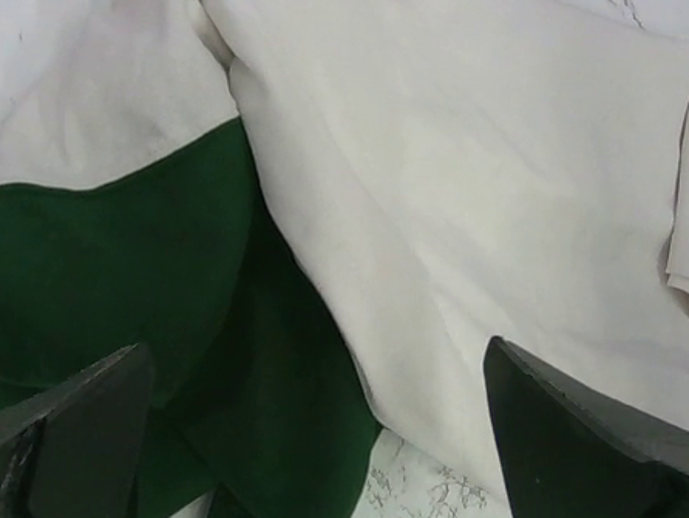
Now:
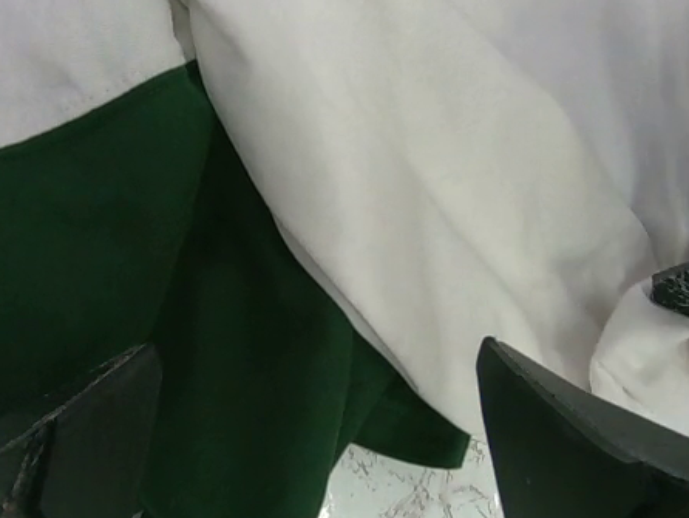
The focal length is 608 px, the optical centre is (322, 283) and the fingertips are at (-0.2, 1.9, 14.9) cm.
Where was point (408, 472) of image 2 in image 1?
[418, 509]
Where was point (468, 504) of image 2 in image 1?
out of view
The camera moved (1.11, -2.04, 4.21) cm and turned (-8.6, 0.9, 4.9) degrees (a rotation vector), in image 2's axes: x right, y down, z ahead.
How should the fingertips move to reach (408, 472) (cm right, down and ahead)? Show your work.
Match in image 1: (418, 509)
Lens distortion: small
With the camera's turn undone = (418, 509) rotated by (8.6, -0.9, -4.9) degrees = (419, 402)
Shift in y = 402 − 472 = -70 px
Pixels from centre = 402 − 283 = 119 px
Depth = (focal length × move down − pixels from centre × move ahead) / shift = (608 × (-2.04) − 119 × 4.21) / (-70) = (-1240.32 − 500.99) / (-70) = -1741.31 / (-70) = 24.9 cm
Right of the camera = (x − centre x) × depth / focal length = (408 − 322) × 24.9 / 608 = 3.5 cm
Down from the camera = (y − centre y) × depth / focal length = (472 − 283) × 24.9 / 608 = 7.7 cm
From the fingertips = (right, down, depth) − fingertips = (3.5, 7.7, 24.9) − (-0.2, 1.9, 14.9) = (3.7, 5.8, 10.0) cm
Would closing now pinch that exact spot? no
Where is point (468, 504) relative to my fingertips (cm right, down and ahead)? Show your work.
Match in image 1: out of view, so can't triangulate
Depth ≈ 25.7 cm
Right of the camera = (x − centre x) × depth / focal length = (468 − 322) × 25.7 / 608 = 6.2 cm
Down from the camera = (y − centre y) × depth / focal length = (504 − 283) × 25.7 / 608 = 9.3 cm
From the fingertips = (right, down, depth) − fingertips = (6.2, 9.3, 25.7) − (-0.2, 1.9, 14.9) = (6.4, 7.4, 10.8) cm
Would closing now pinch that exact spot? no
